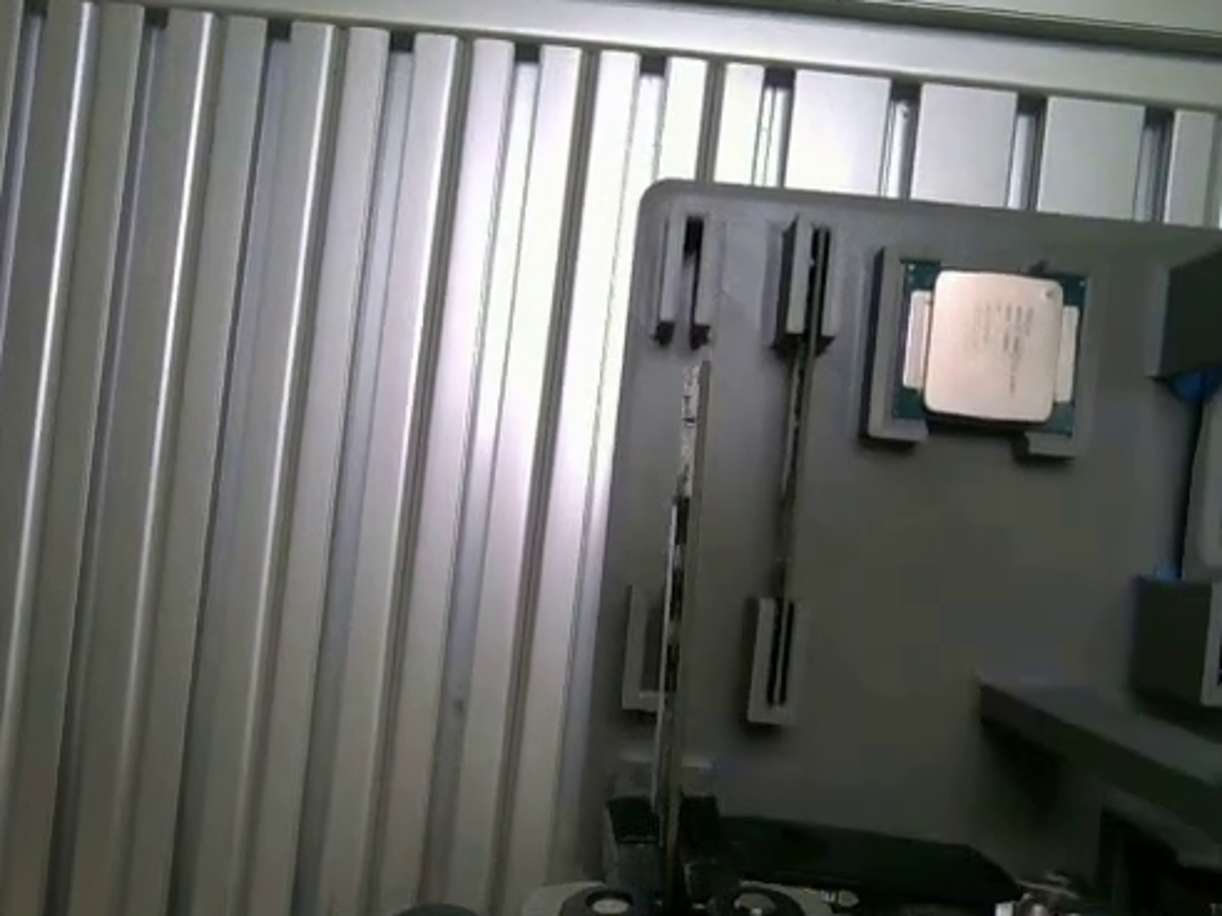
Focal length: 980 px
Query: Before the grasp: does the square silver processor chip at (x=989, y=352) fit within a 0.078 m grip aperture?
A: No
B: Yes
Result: B
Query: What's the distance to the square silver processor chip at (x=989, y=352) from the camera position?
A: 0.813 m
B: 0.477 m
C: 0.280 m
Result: C
